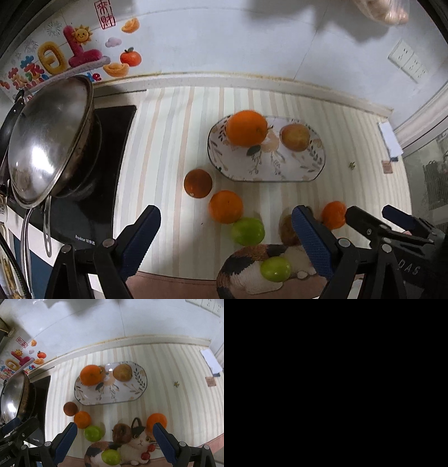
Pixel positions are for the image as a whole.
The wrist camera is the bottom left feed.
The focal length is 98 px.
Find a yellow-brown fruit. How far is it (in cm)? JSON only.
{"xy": [122, 372], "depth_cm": 31.0}
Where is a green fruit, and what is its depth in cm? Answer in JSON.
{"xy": [93, 433], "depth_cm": 28.3}
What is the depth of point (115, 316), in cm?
27.6
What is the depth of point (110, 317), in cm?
27.8
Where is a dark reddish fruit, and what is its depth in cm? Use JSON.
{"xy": [70, 408], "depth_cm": 32.8}
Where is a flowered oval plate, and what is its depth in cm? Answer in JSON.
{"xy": [124, 392], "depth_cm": 34.4}
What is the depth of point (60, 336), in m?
0.321
